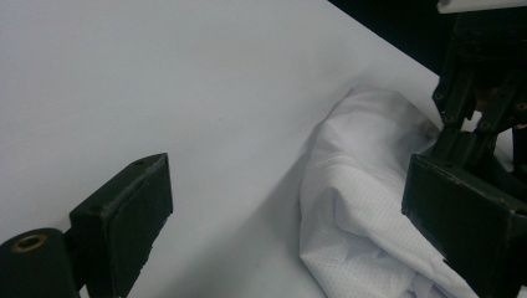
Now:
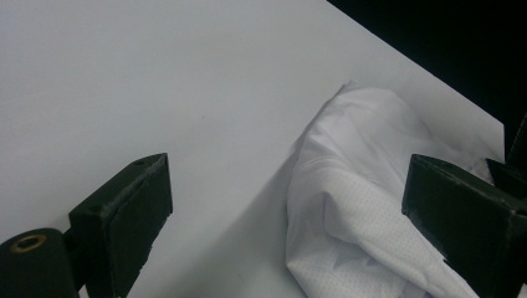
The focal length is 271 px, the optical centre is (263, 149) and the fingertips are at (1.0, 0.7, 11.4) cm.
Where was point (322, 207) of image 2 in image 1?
[332, 202]
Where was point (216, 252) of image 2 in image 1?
[234, 244]
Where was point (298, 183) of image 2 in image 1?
[310, 180]
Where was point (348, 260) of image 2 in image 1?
[359, 252]
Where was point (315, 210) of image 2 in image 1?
[325, 205]
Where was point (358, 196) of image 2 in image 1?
[365, 192]
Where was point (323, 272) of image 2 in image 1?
[335, 264]
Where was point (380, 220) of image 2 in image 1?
[386, 214]
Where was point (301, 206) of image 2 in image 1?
[313, 202]
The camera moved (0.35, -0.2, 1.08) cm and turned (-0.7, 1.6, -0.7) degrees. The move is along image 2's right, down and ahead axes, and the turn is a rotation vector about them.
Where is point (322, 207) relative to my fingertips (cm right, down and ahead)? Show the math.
Match in image 1: (332, 202)
Lens distortion: small
With the camera's turn undone = (332, 202) rotated by (0.7, -1.6, 0.7) degrees = (323, 199)
Parallax in y = 199 − 207 = -8 px, too small to triangulate
Estimated depth ≈ 13.8 cm
Right of the camera = (x − centre x) × depth / focal length = (322 − 263) × 13.8 / 271 = 3.0 cm
Down from the camera = (y − centre y) × depth / focal length = (207 − 149) × 13.8 / 271 = 3.0 cm
From the fingertips = (right, down, depth) − fingertips = (3.0, 3.0, 13.8) − (1.0, 0.7, 11.4) = (2.0, 2.3, 2.4) cm
Would the fingertips close on that exact spot? no
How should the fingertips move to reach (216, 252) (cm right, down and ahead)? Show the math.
Match in image 1: (234, 244)
Lens distortion: small
With the camera's turn undone = (234, 244) rotated by (0.7, -1.6, 0.7) degrees = (225, 240)
Parallax in y = 240 − 252 = -12 px
Pixels from centre = 240 − 149 = 91 px
Depth = (focal length × move down − pixels from centre × move ahead) / parallax = (271 × (-0.2) − 91 × 1.08) / (-12) = (-54.2 − 98.28) / (-12) = -152.48 / (-12) = 12.7 cm
Right of the camera = (x − centre x) × depth / focal length = (216 − 263) × 12.7 / 271 = -2.2 cm
Down from the camera = (y − centre y) × depth / focal length = (252 − 149) × 12.7 / 271 = 4.8 cm
From the fingertips = (right, down, depth) − fingertips = (-2.2, 4.8, 12.7) − (1.0, 0.7, 11.4) = (-3.2, 4.1, 1.3) cm
Would the fingertips close on that exact spot? no
